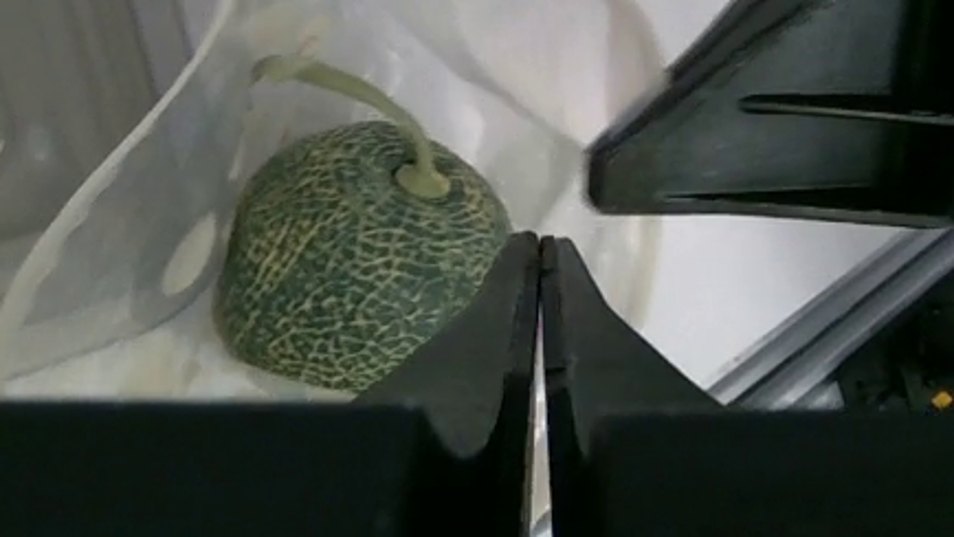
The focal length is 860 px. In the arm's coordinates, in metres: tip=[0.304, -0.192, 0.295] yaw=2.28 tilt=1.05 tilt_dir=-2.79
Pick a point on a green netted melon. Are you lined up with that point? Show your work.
Green netted melon: pixel (346, 267)
Going straight down, the gripper lands at: (280, 228)
Gap right in the picture ≈ 0.019 m
Gap up in the picture ≈ -0.013 m
Picture right, in the arm's axes = (cos(yaw), sin(yaw)) = (cos(2.28), sin(2.28)) = (-0.651, 0.759)
Picture up, in the arm's axes = (-sin(yaw), cos(yaw)) = (-0.759, -0.651)
Move = gap right * picture right + gap up * picture up = 0.019 * (-0.651, 0.759) + (-0.013) * (-0.759, -0.651) = (-0.003, 0.023) m
Goal = tip + move = (0.304, -0.192) + (-0.003, 0.023) = (0.301, -0.169) m
Length of the move = sqrt((-0.003)^2 + 0.023^2) = 0.023 m
Lined up (within 0.02 m)? 0.023 >= 0.02, so no
